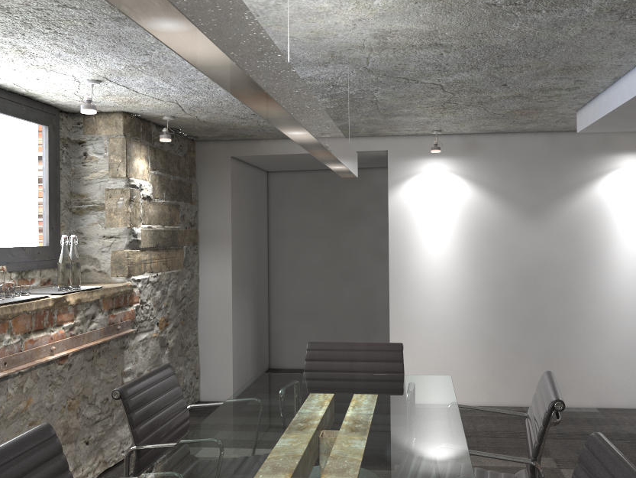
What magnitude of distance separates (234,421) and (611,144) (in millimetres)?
3998

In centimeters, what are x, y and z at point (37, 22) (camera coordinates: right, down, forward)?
(-103, -79, 252)

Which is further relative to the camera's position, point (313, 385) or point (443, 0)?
point (313, 385)

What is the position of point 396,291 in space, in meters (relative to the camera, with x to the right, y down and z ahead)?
(0.63, 0.42, 5.41)

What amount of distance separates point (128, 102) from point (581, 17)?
8.54 feet

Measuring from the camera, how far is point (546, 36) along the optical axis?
2.68 m

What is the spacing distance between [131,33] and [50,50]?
47 centimetres

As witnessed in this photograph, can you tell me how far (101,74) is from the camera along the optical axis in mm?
3323

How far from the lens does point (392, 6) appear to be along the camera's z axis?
233 centimetres

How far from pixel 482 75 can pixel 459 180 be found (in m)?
2.04

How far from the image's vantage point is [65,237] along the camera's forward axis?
367 cm

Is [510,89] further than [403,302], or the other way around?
[403,302]

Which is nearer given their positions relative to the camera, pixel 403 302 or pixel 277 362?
pixel 403 302

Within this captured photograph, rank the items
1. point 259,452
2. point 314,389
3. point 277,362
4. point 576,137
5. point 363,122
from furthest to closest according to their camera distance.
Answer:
point 277,362 → point 576,137 → point 363,122 → point 314,389 → point 259,452

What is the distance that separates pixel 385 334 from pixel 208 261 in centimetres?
211

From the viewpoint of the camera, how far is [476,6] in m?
2.33

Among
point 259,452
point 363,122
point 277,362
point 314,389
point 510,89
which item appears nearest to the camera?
point 259,452

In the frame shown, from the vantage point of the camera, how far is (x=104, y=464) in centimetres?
396

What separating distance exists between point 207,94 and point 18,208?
122cm

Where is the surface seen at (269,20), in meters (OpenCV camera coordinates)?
(-0.18, -0.80, 2.48)

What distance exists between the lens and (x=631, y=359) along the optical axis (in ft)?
16.9

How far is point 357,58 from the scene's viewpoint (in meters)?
3.03

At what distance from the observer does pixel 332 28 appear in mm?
2582
